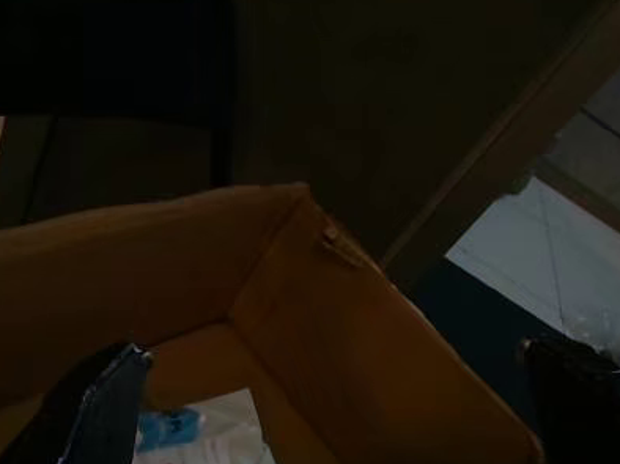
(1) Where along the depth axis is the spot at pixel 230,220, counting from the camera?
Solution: Roughly 43.9 centimeters from the viewpoint.
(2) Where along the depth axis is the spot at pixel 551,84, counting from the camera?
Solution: Roughly 66.6 centimeters from the viewpoint.
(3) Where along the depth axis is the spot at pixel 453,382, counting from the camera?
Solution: Roughly 45.3 centimeters from the viewpoint.
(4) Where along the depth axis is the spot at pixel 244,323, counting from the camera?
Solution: Roughly 54.4 centimeters from the viewpoint.
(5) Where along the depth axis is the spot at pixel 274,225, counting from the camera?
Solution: Roughly 49.5 centimeters from the viewpoint.
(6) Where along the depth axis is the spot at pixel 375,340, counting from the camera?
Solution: Roughly 48.4 centimeters from the viewpoint.
